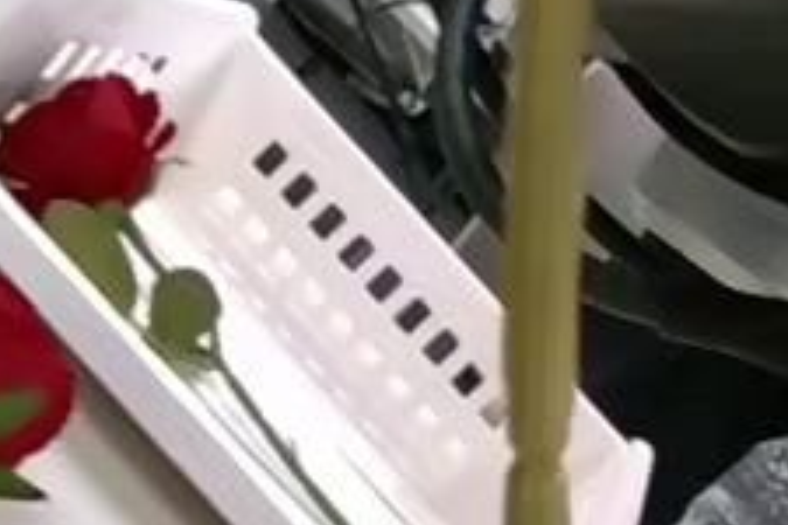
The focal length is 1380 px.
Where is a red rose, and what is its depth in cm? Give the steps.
Location: (82, 138)
Opposite edges: (53, 97), (116, 202)
Size in pixels = √((116 - 53)² + (202 - 97)²) = 122 px
True size ≈ 5.4 cm
Distance from the camera = focal length · true size / size in pixels = 1380 · 5.4 / 122 = 61.1 cm
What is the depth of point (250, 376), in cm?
72.1
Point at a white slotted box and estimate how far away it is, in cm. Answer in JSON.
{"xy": [358, 330], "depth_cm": 81.7}
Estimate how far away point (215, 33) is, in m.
0.78
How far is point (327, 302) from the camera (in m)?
0.82
